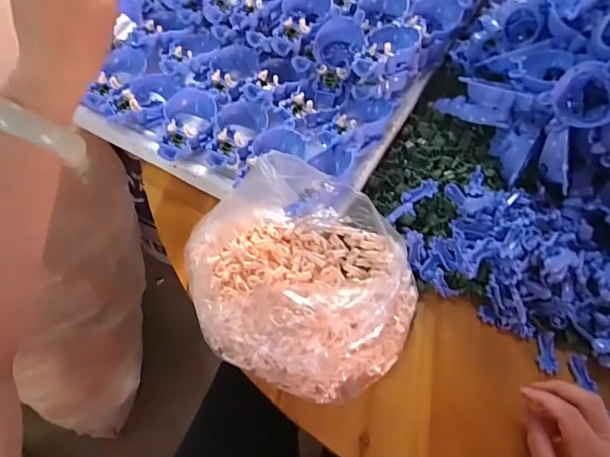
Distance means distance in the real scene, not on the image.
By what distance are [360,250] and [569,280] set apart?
0.670ft

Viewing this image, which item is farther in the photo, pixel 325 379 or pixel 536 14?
pixel 536 14

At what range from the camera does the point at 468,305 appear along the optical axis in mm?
451

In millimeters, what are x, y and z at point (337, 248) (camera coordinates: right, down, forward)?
(33, 22, 439)

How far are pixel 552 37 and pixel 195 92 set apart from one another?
413mm

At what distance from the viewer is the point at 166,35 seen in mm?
565

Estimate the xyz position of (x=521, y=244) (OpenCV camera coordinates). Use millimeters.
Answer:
(211, 18, 424)

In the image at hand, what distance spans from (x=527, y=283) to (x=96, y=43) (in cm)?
43.6

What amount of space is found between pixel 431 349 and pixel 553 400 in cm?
11.2

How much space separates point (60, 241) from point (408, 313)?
0.54 metres

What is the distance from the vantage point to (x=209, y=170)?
18.80 inches

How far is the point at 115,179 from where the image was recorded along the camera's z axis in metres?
0.71

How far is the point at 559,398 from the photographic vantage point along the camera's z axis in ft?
1.14

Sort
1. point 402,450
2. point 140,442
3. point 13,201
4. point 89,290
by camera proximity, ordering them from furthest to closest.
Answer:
point 140,442 > point 89,290 > point 402,450 > point 13,201

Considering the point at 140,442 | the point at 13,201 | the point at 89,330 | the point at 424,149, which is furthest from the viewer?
the point at 140,442

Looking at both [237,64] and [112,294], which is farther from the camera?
[112,294]

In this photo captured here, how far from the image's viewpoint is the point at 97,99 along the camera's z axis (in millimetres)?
513

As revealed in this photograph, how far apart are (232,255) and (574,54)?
17.29 inches

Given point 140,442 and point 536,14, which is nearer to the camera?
point 536,14

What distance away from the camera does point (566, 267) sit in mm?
412

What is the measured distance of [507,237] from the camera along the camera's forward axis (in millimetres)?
433

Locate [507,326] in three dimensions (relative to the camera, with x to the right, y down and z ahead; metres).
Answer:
(0.206, 0.102, 0.433)

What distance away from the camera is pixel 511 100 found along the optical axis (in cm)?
48.0
